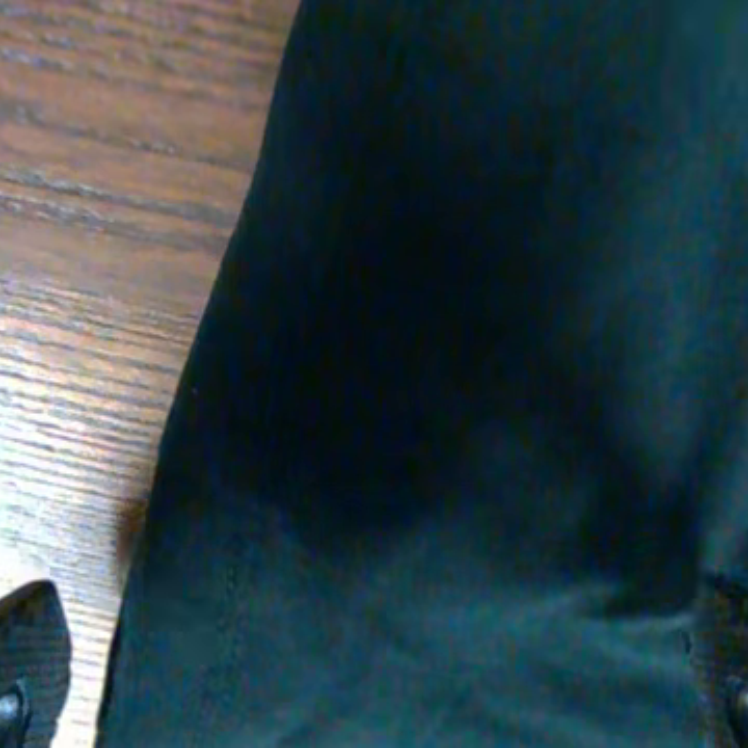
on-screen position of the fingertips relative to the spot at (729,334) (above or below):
below
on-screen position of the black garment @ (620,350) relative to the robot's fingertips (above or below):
above
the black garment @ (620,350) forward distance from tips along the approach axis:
18 mm
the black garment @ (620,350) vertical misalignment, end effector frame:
up: 33 mm
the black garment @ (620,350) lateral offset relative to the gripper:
right: 35 mm
